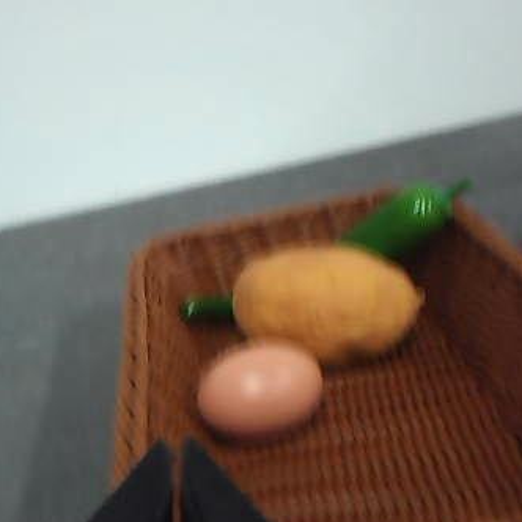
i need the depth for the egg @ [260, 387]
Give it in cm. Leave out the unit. 32.1
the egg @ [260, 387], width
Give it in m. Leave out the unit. 0.058
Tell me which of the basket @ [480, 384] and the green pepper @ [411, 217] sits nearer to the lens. basket
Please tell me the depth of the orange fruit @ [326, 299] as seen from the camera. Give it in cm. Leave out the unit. 34.8
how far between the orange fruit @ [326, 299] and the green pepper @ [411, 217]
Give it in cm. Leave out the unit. 8.7
